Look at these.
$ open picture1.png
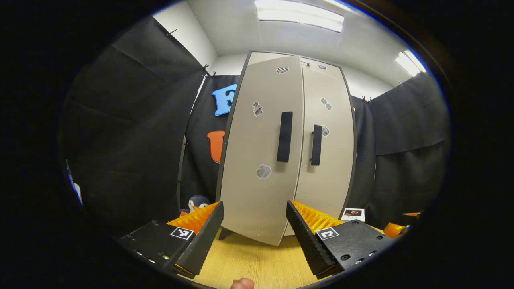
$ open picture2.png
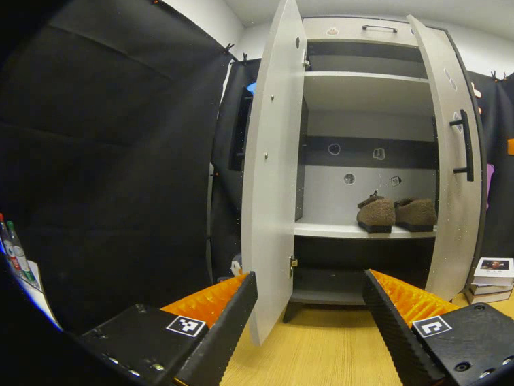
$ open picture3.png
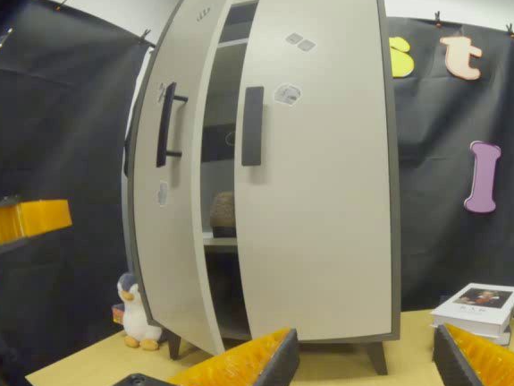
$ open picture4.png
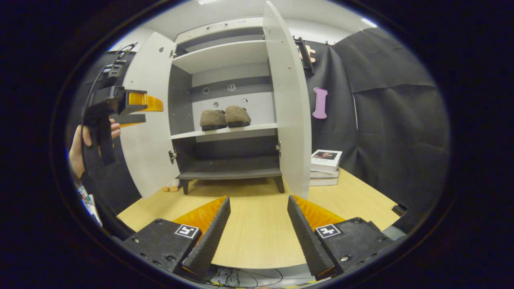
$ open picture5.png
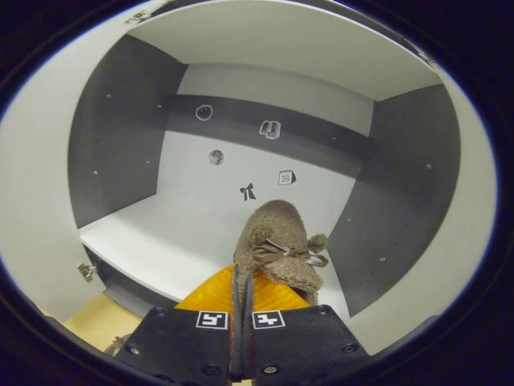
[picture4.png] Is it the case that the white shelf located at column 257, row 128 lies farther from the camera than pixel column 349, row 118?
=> no
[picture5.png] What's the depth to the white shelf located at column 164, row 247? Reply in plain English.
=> About 25.4 centimeters from the camera.
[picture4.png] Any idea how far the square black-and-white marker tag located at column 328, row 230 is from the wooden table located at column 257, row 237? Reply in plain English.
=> Best guess: 32.4 centimeters.
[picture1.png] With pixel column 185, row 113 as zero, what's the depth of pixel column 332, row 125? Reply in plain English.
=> Something like -52.9 centimeters.
